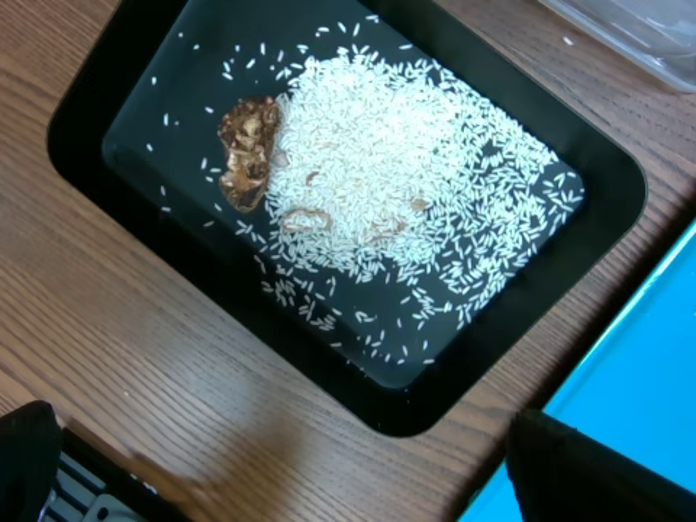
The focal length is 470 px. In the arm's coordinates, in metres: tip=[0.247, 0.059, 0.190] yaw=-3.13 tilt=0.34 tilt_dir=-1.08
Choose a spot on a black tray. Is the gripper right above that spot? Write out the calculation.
Black tray: pixel (402, 398)
Spot straight below the gripper: (336, 271)
Gap right in the picture ≈ 0.042 m
Gap up in the picture ≈ -0.076 m
Picture right, in the arm's axes = (cos(yaw), sin(yaw)) = (cos(-3.13), sin(-3.13)) = (-1.000, -0.012)
Picture up, in the arm's axes = (-sin(yaw), cos(yaw)) = (0.012, -1.000)
Move = gap right × picture right + gap up × picture up = 0.042 × (-1.000, -0.012) + (-0.076) × (0.012, -1.000) = (-0.043, 0.075) m
Target = tip + move = (0.247, 0.059) + (-0.043, 0.075) = (0.204, 0.134) m
Distance to move = √((-0.043)² + 0.075²) = 0.086 m
Lined up (within 0.02 m)? 0.086 ≥ 0.02, so no
